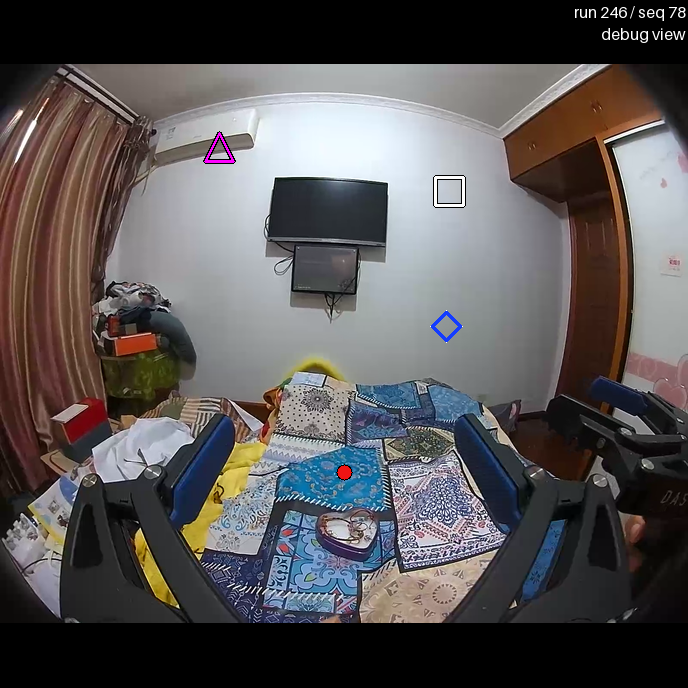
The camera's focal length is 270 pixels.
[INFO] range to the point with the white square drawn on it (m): 1.57
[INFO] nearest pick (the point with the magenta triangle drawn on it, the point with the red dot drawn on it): point with the red dot drawn on it
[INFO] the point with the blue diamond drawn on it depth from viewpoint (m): 1.74
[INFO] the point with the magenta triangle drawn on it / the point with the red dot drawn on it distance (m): 2.12
